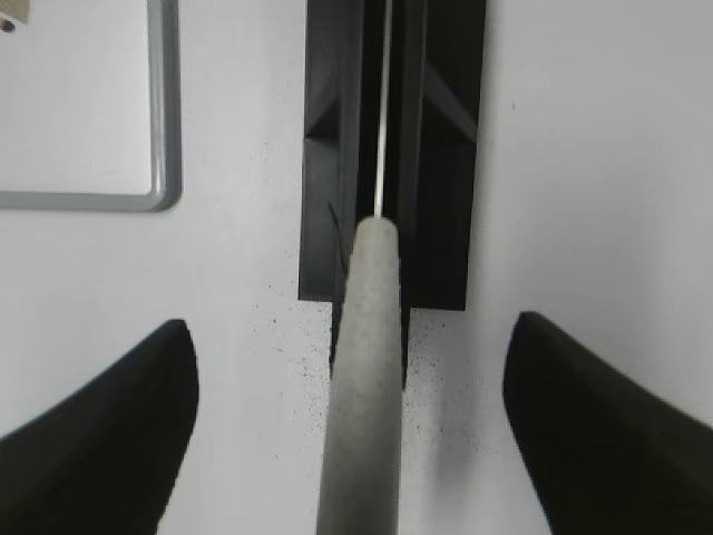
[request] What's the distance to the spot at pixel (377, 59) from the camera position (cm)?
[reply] 12.8 centimeters
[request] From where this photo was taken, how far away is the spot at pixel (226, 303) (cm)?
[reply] 26.7 centimeters
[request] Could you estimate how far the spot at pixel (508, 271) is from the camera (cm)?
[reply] 25.6 centimeters
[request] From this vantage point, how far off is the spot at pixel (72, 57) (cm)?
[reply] 25.2 centimeters
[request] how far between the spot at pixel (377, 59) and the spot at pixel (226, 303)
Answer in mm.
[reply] 171 millimeters
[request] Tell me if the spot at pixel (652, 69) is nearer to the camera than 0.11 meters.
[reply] no
